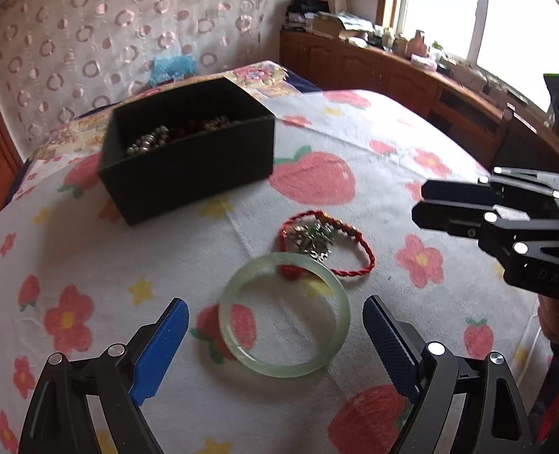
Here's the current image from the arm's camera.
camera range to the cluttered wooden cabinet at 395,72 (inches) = 41
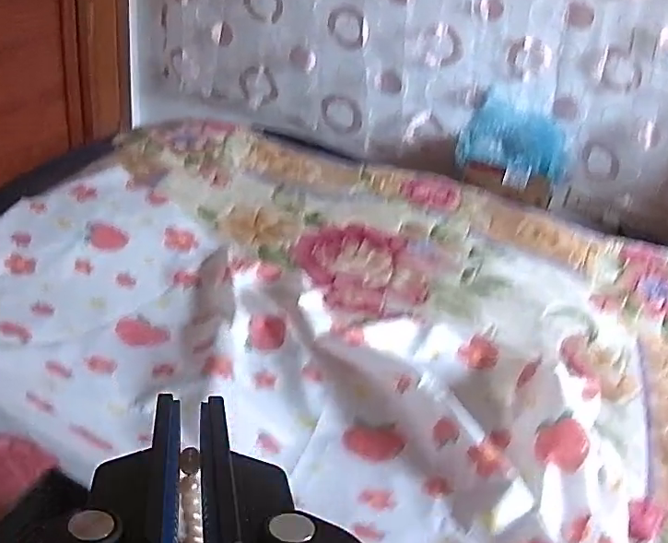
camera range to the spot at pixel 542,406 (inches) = 27
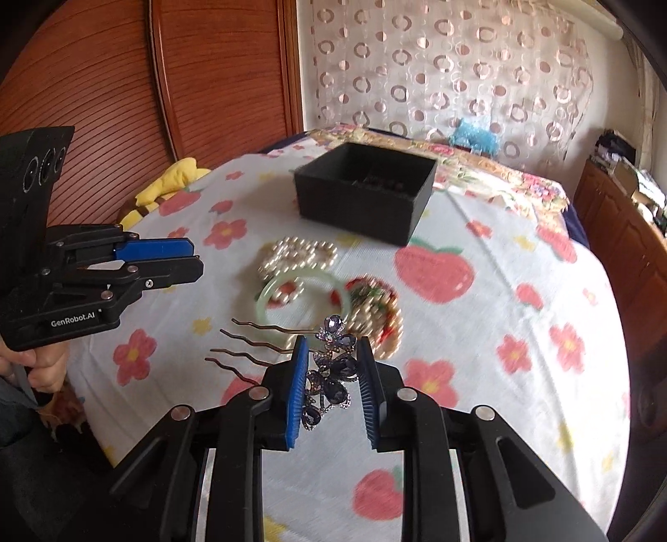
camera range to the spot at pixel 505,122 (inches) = 54
